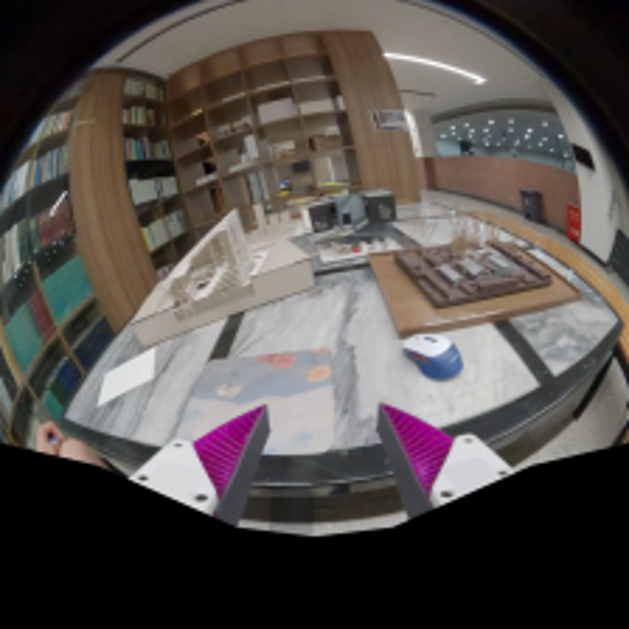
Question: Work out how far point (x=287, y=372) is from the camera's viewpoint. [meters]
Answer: Estimated at 0.41 m.

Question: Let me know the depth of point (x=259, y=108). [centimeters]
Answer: It's 218 cm away.

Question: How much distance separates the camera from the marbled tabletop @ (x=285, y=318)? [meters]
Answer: Estimated at 0.57 m.

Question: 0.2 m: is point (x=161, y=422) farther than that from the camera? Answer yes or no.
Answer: yes

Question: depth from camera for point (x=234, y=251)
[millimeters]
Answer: The camera is 575 mm from point (x=234, y=251).

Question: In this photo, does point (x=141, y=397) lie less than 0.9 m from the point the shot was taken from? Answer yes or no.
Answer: yes

